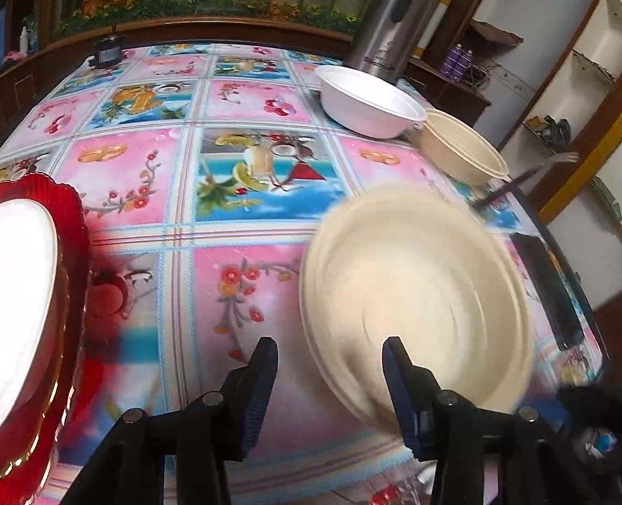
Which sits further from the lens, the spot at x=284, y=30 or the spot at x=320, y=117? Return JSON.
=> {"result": "spot at x=284, y=30"}
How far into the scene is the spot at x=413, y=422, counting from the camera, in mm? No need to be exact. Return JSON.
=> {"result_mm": 67}
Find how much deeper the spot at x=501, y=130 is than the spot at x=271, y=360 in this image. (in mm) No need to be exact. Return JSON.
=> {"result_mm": 1173}
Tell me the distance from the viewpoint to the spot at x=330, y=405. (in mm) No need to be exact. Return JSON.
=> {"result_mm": 132}
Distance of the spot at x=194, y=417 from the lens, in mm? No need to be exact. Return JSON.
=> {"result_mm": 65}
